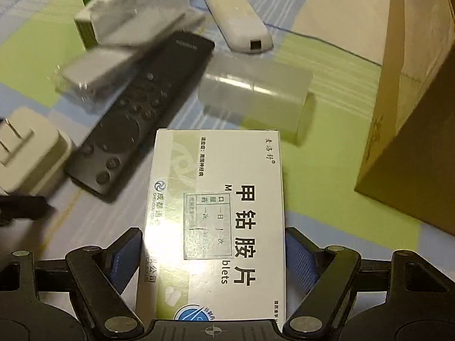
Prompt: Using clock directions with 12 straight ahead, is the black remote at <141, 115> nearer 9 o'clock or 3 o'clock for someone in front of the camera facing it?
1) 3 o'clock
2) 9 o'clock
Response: 1

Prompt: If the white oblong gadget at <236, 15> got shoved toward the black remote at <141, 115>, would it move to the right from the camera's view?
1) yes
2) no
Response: 2

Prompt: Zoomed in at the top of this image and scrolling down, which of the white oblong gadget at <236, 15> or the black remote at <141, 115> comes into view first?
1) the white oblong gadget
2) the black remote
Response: 1

